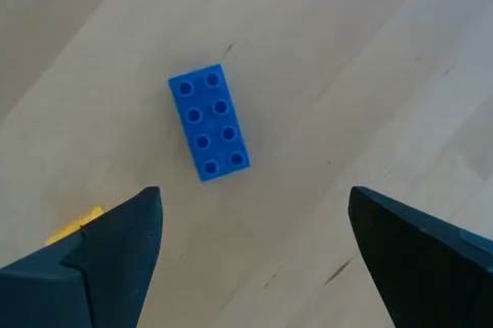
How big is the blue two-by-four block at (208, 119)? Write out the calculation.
Actual span ≈ 6.3 cm
Edges: (194, 71), (224, 174)
Span in pixels = √((224 - 194)² + (174 - 71)²) = 107 px
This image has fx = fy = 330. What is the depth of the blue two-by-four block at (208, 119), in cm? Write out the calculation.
Distance = focal length · actual span / span in pixels = 330 · 6.3 / 107 = 19.4 cm
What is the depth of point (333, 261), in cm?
24.4
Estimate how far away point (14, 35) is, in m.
0.195
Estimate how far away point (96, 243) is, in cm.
6.7
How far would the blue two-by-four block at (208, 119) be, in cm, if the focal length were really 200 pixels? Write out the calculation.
Distance = focal length · actual span / span in pixels = 200 · 6.3 / 107 = 11.8 cm
